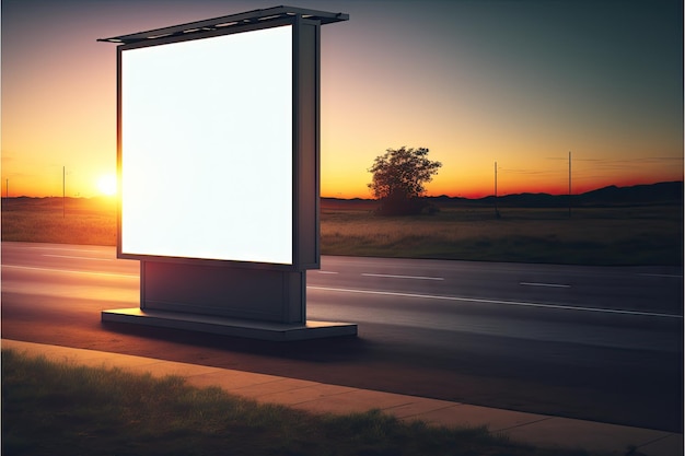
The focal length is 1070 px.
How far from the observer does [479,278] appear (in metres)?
27.0

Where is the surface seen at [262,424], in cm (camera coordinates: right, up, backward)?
(-66, -162, -881)

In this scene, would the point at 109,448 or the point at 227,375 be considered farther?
the point at 227,375

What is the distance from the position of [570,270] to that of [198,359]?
19690mm

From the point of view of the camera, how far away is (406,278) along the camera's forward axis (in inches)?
1063

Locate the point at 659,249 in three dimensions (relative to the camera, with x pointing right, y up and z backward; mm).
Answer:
(12895, -891, -43750)

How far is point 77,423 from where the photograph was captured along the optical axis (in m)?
9.02

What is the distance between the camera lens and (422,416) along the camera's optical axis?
30.2 feet

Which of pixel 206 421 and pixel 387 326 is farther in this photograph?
pixel 387 326

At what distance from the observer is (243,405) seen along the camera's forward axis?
9.57 meters

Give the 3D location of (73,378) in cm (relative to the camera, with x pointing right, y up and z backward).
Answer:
(-272, -153, -1088)

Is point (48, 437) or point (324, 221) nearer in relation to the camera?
point (48, 437)

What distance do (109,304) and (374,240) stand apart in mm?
30243

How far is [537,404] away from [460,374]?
5.91 feet

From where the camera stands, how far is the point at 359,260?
119ft

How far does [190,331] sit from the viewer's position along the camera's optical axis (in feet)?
51.8

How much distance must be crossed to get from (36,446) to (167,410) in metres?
1.44

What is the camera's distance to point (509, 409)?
10023 mm

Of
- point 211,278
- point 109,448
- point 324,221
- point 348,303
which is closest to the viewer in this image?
point 109,448

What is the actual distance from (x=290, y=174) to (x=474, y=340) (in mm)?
3425

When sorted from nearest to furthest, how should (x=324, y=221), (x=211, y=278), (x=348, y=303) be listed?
(x=211, y=278)
(x=348, y=303)
(x=324, y=221)

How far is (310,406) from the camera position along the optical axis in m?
9.63

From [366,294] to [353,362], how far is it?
29.9 feet
